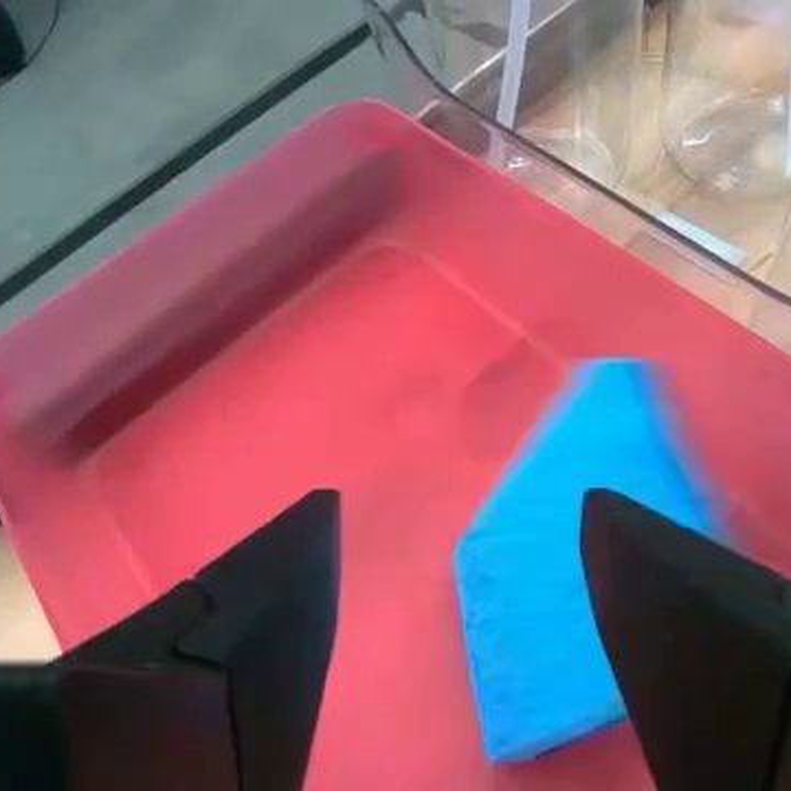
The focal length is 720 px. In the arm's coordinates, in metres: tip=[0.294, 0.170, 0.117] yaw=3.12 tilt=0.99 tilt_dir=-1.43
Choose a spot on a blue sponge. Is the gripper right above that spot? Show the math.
Blue sponge: at (530, 693)
Where the gripper would land: (529, 689)
Error right in the image ≈ 0.000 m
Error up in the image ≈ 0.000 m
Image right, in the arm's axes = (cos(yaw), sin(yaw)) = (cos(3.12), sin(3.12)) = (-1.000, 0.022)
Image up, in the arm's axes = (-sin(yaw), cos(yaw)) = (-0.022, -1.000)
Move = error right × image right + error up × image up = 0.000 × (-1.000, 0.022) + 0.000 × (-0.022, -1.000) = (0.000, 0.000) m
Target = tip + move = (0.294, 0.170) + (0.000, 0.000) = (0.294, 0.170) m
Distance to move = √(0.000² + 0.000²) = 0.000 m
Lined up (within 0.02 m)? 0.000 < 0.02, so yes
